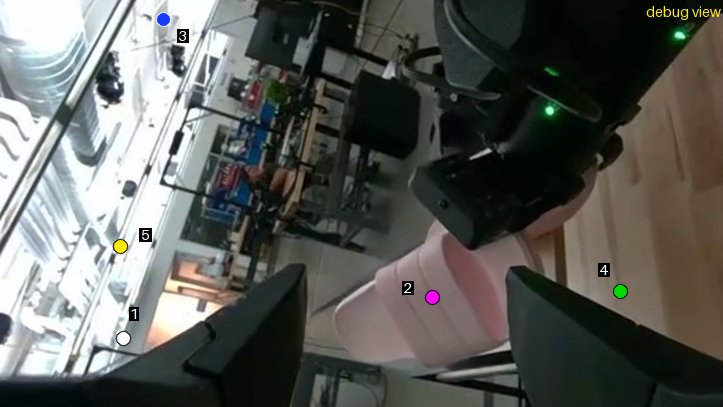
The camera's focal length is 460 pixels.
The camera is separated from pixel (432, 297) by 0.3m.
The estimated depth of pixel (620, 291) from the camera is 0.5m.
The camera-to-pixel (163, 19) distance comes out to 4.7m.
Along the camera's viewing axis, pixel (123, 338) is 4.1m out.
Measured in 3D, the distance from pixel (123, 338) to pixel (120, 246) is 0.8m.
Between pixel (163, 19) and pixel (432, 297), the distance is 5.2m.
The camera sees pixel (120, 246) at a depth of 4.3m.
